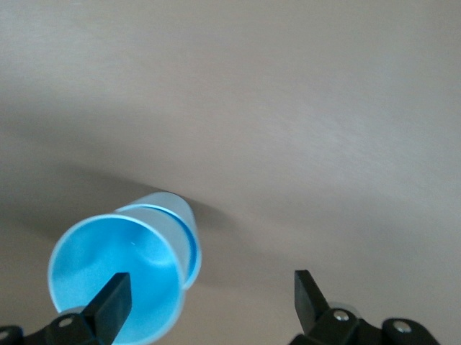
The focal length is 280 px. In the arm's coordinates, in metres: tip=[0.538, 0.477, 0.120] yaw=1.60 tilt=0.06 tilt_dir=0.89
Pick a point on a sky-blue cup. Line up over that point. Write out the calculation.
Sky-blue cup: pixel (148, 240)
Going straight down, the gripper lands at: (215, 216)
Error right in the image ~ -0.064 m
Error up in the image ~ -0.017 m
Image right, in the arm's axes = (cos(yaw), sin(yaw)) = (cos(1.60), sin(1.60)) = (-0.029, 1.000)
Image up, in the arm's axes = (-sin(yaw), cos(yaw)) = (-1.000, -0.029)
Move = error right * image right + error up * image up = -0.064 * (-0.029, 1.000) + (-0.017) * (-1.000, -0.029) = (0.019, -0.064) m
New position = tip + move = (0.538, 0.477) + (0.019, -0.064) = (0.557, 0.413) m
Distance to move = sqrt(0.019**2 + (-0.064)**2) = 0.067 m
Lined up to begin with (within 0.02 m)? 0.067 >= 0.02, so no
